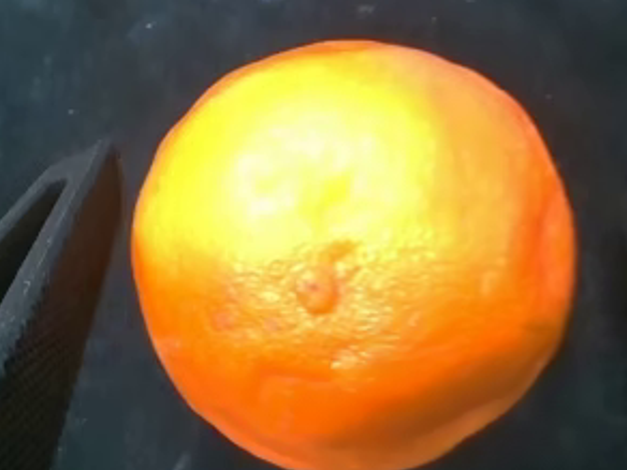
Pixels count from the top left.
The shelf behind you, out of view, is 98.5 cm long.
How far away does the spot at [254, 338] sit from the point where this was shot (centimeters)?
8.9 cm
Give me the range from the camera to the spot at [78, 20]. (Unit: centimeters)
15.6 cm
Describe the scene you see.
A round orange citrus fruit sits on a dark surface, with a bright light shining on its upper part. Part of a black gripper finger is visible at the left edge.
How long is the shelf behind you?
The shelf behind me is 98.5 cm long.
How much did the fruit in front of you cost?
Can't tell from a photo.
So how far is the spot at [604, 116] from the round orange at pixel [353, 254] (centimeters)?
9.0 cm
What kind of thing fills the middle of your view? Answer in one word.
Orange
